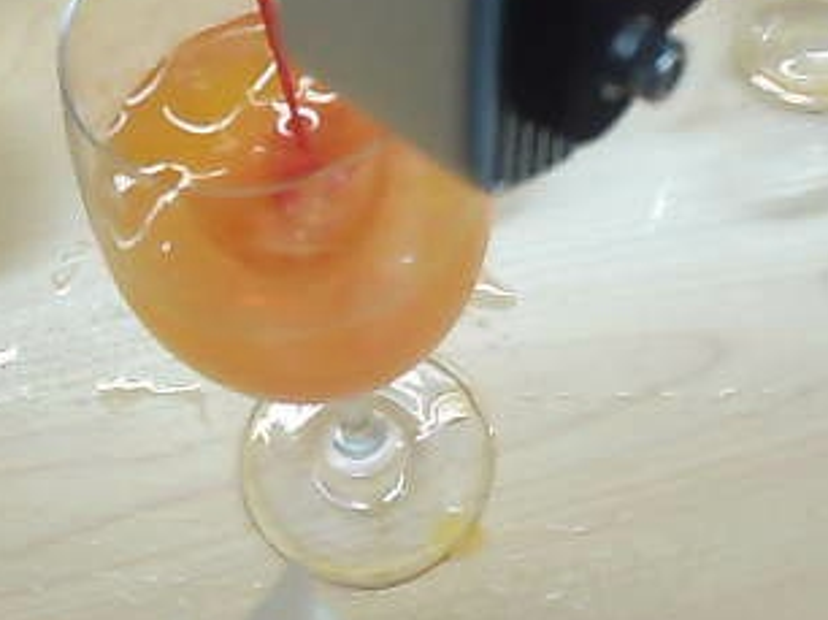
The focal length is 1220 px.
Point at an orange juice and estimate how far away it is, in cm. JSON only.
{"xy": [296, 261], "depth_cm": 20.4}
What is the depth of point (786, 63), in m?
0.419
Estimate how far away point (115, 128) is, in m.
0.221
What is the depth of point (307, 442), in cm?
37.2
